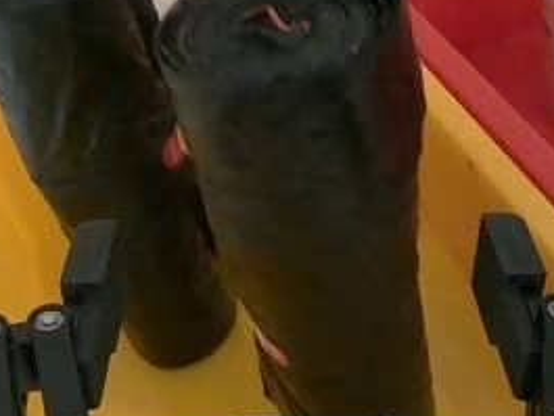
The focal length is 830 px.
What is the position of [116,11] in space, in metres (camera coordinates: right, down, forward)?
(-0.040, -0.049, 0.204)

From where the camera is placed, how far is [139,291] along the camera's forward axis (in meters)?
0.267

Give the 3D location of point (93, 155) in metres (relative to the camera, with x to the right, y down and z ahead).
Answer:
(-0.051, -0.015, 0.226)

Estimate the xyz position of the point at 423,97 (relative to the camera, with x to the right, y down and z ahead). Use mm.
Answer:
(29, -22, 165)

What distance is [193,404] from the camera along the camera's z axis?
0.290 m

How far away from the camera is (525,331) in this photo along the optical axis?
0.152 m

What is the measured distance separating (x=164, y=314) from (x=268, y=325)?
0.088m

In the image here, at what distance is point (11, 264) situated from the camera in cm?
30.5

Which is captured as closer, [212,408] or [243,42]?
[243,42]

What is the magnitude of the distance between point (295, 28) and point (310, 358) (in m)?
0.084

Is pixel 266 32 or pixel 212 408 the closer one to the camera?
pixel 266 32

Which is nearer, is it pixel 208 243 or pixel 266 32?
pixel 266 32

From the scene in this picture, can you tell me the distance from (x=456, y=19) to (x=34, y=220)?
204 mm

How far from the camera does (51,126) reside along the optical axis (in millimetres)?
218

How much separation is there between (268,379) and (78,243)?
0.292ft

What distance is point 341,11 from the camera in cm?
15.2

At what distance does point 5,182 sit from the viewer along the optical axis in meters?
0.320

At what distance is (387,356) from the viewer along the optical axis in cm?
20.3

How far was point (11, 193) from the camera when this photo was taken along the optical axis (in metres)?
0.321

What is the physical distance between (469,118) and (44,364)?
164 mm

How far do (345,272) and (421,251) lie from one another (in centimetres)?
14.8
